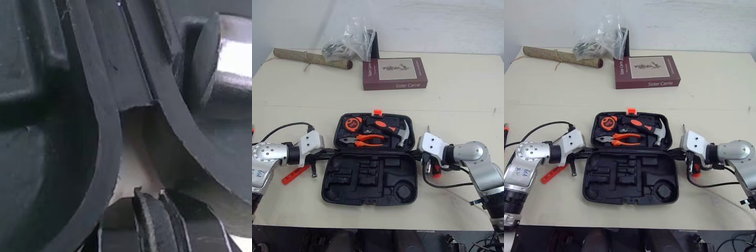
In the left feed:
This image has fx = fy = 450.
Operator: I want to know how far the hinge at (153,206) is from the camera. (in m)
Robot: about 0.082 meters
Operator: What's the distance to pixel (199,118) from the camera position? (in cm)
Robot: about 10.4 centimeters
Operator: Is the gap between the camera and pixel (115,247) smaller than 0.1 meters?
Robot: yes
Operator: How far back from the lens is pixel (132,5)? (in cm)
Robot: about 10.2 centimeters
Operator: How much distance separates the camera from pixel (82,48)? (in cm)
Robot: about 9.0 centimeters
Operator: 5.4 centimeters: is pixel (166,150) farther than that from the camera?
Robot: yes
